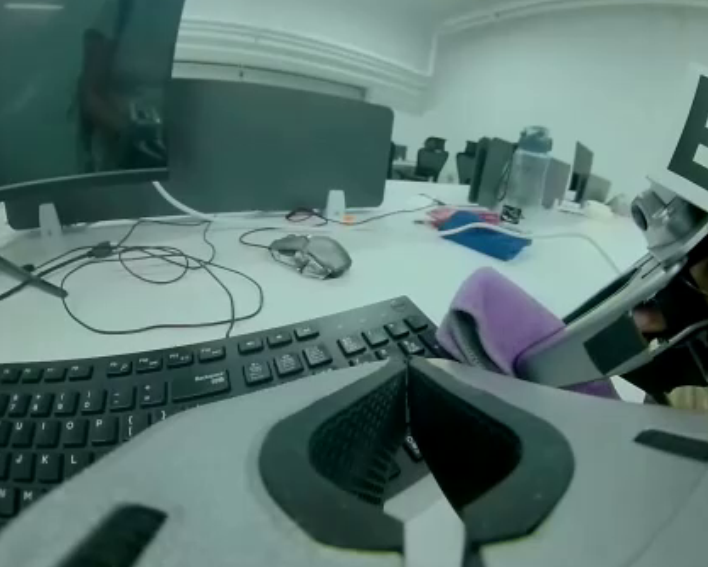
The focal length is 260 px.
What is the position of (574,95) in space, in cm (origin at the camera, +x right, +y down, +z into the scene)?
(214.4, -179.1, 151.9)

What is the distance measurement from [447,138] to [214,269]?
3.557 metres

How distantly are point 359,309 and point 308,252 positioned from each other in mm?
123

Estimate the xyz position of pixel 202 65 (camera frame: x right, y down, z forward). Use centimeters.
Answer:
(-196.8, -248.3, 227.4)

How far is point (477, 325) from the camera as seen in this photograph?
0.143m

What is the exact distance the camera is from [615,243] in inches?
22.77

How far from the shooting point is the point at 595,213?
3.199 feet

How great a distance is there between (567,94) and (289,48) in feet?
10.340

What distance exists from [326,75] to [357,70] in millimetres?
414

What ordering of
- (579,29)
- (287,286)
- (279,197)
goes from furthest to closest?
(579,29) > (279,197) > (287,286)

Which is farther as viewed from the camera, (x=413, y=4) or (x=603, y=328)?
(x=413, y=4)

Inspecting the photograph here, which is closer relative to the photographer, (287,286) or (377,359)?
(377,359)

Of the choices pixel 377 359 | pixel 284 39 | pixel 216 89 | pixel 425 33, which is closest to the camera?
pixel 377 359

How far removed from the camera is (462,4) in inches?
75.45

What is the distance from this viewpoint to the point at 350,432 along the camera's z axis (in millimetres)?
79

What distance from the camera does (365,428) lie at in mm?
86

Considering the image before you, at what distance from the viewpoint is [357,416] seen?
0.081 m

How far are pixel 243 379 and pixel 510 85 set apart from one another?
343.6cm

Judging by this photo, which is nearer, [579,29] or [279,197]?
[279,197]

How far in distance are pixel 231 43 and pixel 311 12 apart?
99.1 cm

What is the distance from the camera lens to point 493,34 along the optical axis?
6.260 ft

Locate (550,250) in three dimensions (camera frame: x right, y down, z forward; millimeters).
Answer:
(428, -58, 461)

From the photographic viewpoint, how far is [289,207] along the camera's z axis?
1.703ft
